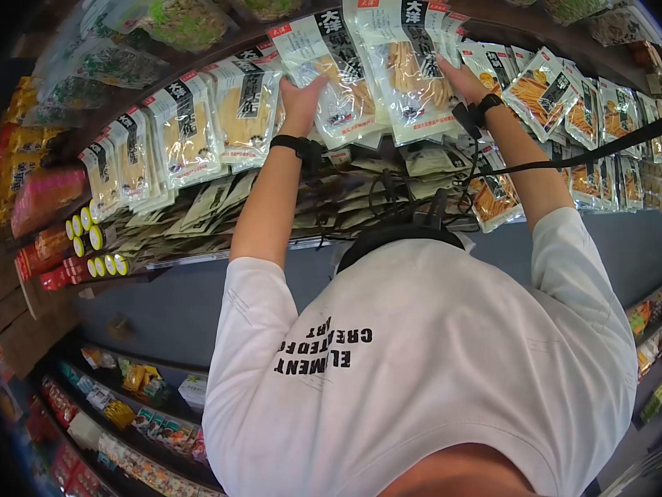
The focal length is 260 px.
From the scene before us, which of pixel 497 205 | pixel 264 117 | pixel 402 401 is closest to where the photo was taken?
pixel 402 401

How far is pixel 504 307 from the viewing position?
0.199 m

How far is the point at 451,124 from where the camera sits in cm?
41.7

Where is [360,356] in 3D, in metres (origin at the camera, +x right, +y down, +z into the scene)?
(0.024, 0.090, 0.197)

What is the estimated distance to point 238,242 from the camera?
0.324m

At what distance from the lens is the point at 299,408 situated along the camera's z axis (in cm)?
16.4

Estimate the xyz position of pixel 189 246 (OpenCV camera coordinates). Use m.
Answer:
(-0.415, -0.008, 0.662)

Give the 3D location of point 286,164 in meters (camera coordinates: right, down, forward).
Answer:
(-0.067, -0.124, 0.358)

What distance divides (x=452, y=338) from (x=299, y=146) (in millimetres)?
349

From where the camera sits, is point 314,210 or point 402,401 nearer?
point 402,401

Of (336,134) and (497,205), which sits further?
(497,205)

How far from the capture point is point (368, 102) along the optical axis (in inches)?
16.68

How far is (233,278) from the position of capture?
294mm

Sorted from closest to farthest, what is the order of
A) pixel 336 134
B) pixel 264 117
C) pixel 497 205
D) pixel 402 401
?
pixel 402 401 → pixel 336 134 → pixel 264 117 → pixel 497 205

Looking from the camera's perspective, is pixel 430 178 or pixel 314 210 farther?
pixel 314 210

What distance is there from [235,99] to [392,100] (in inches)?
14.31

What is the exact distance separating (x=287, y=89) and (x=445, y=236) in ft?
1.263

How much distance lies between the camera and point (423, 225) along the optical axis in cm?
40.8

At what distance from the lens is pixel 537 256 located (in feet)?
0.758

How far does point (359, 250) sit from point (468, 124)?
0.292m

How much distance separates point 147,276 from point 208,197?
0.584 m

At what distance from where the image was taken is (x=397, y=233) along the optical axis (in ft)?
1.333

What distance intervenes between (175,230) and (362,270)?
549 mm
